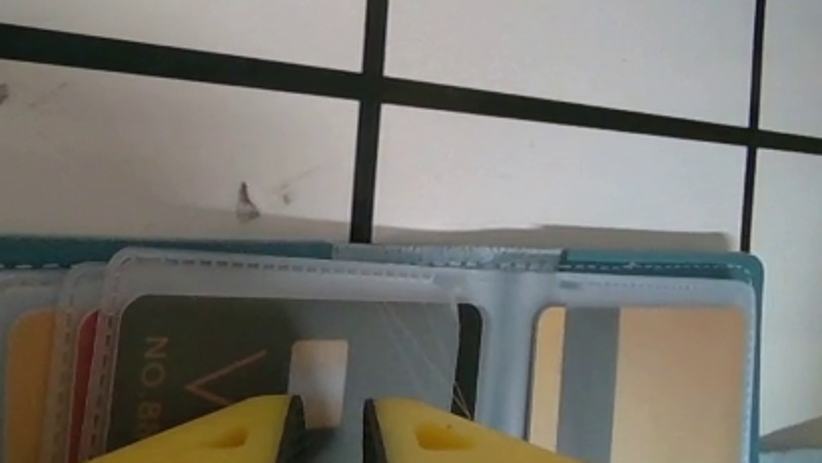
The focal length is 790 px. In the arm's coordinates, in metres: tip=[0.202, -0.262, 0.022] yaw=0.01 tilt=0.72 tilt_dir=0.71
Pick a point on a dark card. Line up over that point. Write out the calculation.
Dark card: pixel (266, 352)
Where the gripper would land: (299, 414)
Gap right in the picture ≈ -0.004 m
Gap up in the picture ≈ 0.008 m
Picture right, in the arm's axes = (cos(yaw), sin(yaw)) = (cos(0.01), sin(0.01)) = (1.000, 0.010)
Picture up, in the arm's axes = (-sin(yaw), cos(yaw)) = (-0.010, 1.000)
Move = gap right × picture right + gap up × picture up = -0.004 × (1.000, 0.010) + 0.008 × (-0.010, 1.000) = (-0.004, 0.008) m
Target = tip + move = (0.202, -0.262) + (-0.004, 0.008) = (0.198, -0.254) m
Length of the move = √((-0.004)² + 0.008²) = 0.009 m
Lined up already (within 0.02 m)? 0.009 < 0.02, so yes
